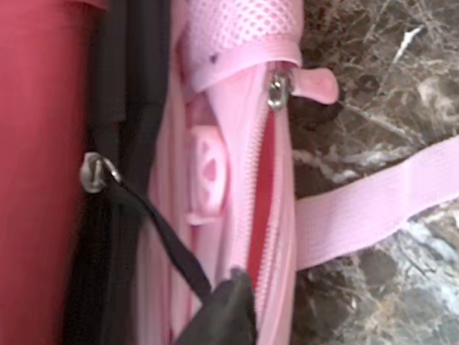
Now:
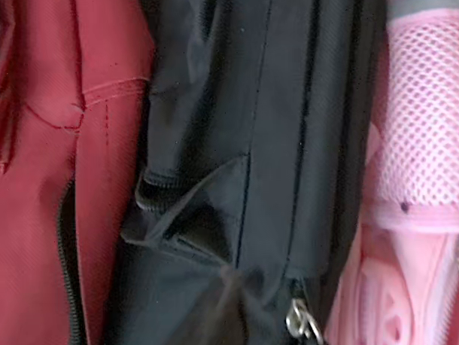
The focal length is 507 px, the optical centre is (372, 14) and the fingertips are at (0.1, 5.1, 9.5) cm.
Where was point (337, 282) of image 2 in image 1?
[153, 149]
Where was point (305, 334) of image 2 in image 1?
[104, 185]
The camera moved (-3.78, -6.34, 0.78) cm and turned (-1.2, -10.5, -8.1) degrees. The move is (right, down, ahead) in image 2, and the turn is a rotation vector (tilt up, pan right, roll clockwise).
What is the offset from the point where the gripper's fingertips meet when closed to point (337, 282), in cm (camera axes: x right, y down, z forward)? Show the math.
Match in image 1: (153, 149)
Lens distortion: small
Corrected for the turn = (153, 149) rotated by (1.2, 10.5, 8.1) degrees = (242, 106)
Disparity in y = 106 − 282 = -176 px
Pixels from centre = 106 − 14 = 92 px
Depth = (focal length × move down − pixels from centre × move ahead) / disparity = (507 × (-6.34) − 92 × 0.78) / (-176) = (-3214.38 − 71.76) / (-176) = -3286.14 / (-176) = 18.7 cm
Right of the camera ≈ -1.3 cm
Down from the camera ≈ 9.2 cm
From the fingertips = (right, down, depth) − fingertips = (-1.3, 9.2, 18.7) − (0.1, 5.1, 9.5) = (-1.4, 4.1, 9.2) cm
Between the fingers? no
